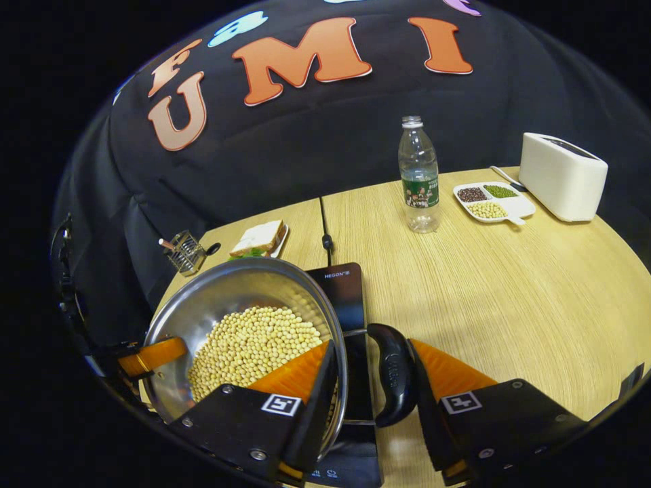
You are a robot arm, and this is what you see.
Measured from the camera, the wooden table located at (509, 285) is 20.2 centimetres away.
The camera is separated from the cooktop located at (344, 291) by 24.2 centimetres.
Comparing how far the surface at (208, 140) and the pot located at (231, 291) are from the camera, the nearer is the pot located at (231, 291).
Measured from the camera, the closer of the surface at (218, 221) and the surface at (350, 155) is the surface at (350, 155).
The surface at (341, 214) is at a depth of 49.0 centimetres.
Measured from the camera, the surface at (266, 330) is 22.0 centimetres away.
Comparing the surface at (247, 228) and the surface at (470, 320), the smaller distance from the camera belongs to the surface at (470, 320).
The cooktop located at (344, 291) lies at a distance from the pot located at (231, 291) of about 14.4 centimetres.
